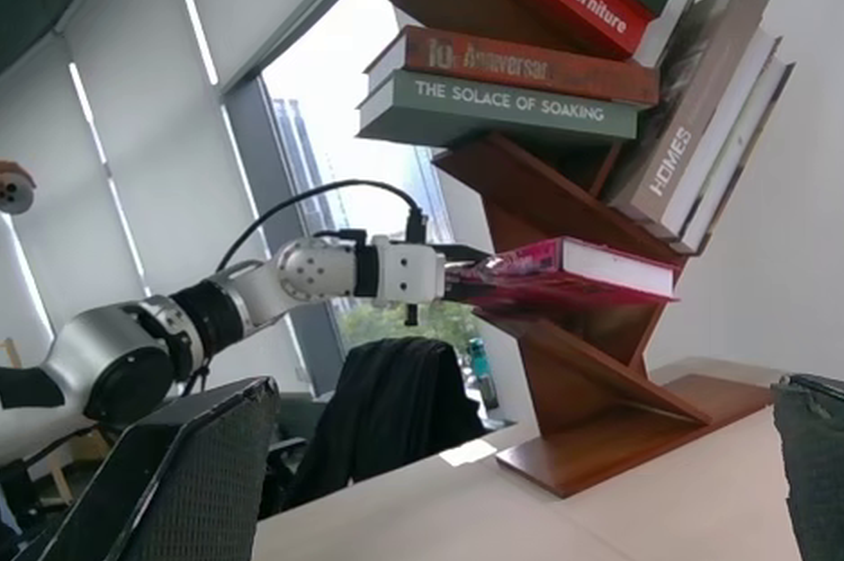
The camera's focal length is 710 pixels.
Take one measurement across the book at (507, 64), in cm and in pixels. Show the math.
Physical span ≈ 24.8 cm
Endpoints: (379, 58), (656, 73)
Span in the image = sqrt((656 - 379)^2 + (73 - 58)^2) = 277 px
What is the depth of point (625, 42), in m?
0.645
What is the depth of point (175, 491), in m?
0.069
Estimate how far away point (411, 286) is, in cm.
61.8
